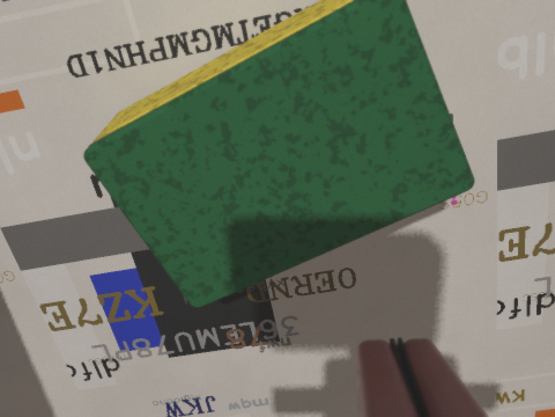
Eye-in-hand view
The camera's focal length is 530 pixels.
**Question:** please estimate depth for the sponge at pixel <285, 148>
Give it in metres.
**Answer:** The depth of the sponge at pixel <285, 148> is 0.136 m.

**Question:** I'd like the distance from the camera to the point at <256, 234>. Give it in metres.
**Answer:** The depth at the point at <256, 234> is 0.147 m.

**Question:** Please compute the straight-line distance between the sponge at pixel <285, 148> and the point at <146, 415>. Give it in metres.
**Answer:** The distance separating the sponge at pixel <285, 148> and the point at <146, 415> is roughly 0.151 m.

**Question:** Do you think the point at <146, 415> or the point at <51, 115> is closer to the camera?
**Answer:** When the point at <146, 415> and the point at <51, 115> are compared by distance to the camera, the closer is the point at <51, 115>.

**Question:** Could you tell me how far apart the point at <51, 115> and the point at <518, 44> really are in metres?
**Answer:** The segment joining the point at <51, 115> and the point at <518, 44> has a length of 0.145 m.

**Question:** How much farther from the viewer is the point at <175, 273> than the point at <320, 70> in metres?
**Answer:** The front-to-back separation from the point at <320, 70> back to the point at <175, 273> is 0.026 m.

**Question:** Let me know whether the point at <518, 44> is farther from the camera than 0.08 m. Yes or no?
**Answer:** yes

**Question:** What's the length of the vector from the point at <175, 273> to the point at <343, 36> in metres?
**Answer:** A string stretched from the point at <175, 273> to the point at <343, 36> would measure 0.080 m.

